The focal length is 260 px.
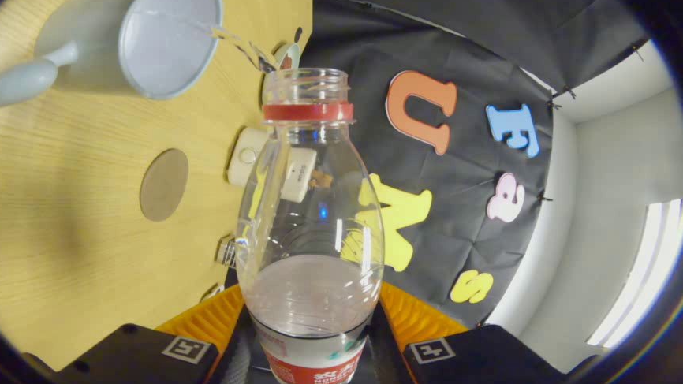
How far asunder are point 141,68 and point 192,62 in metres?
0.042

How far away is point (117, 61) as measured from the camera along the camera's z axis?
60 mm

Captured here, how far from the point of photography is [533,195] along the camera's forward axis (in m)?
1.135

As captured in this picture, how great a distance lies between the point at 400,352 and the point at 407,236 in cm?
90.3

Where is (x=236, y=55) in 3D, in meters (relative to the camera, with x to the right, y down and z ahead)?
(-0.177, -0.276, 0.368)

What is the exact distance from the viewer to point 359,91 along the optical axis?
84.8 cm

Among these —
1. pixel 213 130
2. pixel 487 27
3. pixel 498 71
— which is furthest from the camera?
pixel 498 71

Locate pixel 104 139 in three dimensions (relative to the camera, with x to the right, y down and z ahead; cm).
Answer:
(-21.9, -5.5, 16.0)

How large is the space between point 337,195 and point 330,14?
3.546 feet

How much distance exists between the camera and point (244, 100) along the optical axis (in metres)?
0.478

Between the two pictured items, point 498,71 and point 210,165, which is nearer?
point 210,165

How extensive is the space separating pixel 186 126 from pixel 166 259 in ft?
0.830

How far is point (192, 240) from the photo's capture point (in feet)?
1.439

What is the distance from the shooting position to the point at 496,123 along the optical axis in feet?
3.361

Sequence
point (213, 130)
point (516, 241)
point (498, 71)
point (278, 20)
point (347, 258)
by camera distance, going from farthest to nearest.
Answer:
point (516, 241) > point (498, 71) > point (278, 20) > point (213, 130) > point (347, 258)

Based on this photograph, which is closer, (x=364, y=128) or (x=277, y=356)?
(x=277, y=356)

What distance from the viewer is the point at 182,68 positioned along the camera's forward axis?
0.345 ft

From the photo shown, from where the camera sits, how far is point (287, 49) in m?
0.511

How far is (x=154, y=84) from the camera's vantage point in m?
0.089

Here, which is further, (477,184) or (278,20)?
(477,184)

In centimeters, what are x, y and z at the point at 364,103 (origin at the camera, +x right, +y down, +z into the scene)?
(8.8, -35.3, 85.8)

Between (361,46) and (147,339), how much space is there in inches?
41.16

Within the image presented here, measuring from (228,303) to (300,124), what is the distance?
0.332 ft
